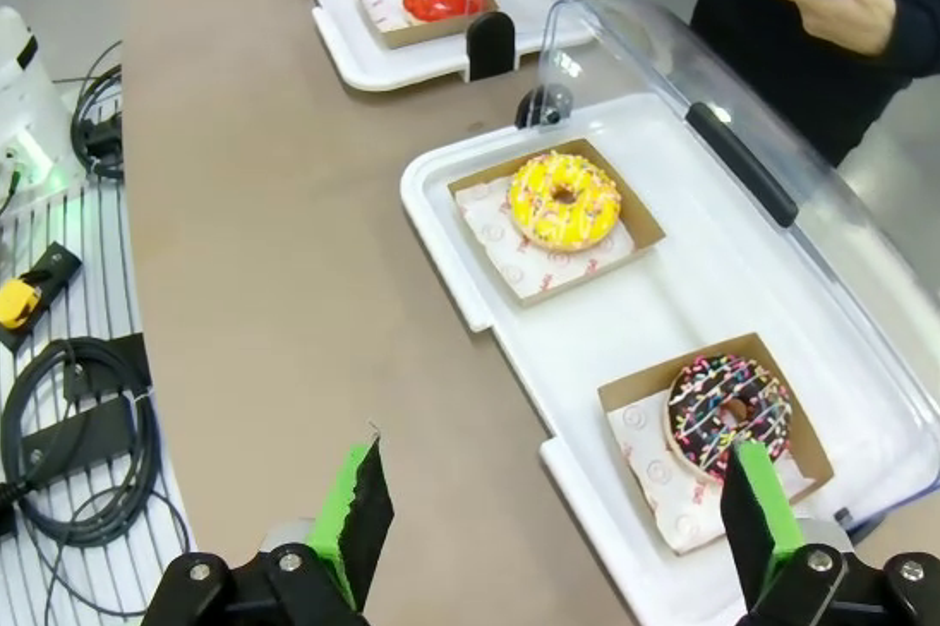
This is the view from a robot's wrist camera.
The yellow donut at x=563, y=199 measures 3.7 in across.
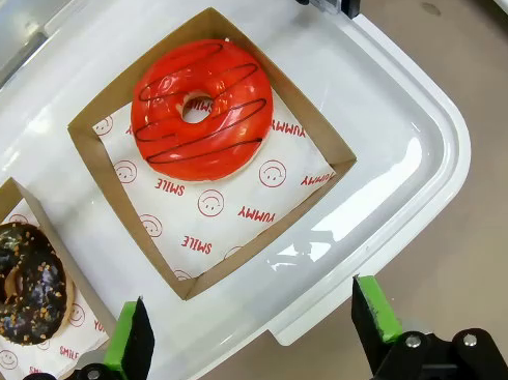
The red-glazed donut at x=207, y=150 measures 3.5 in across.
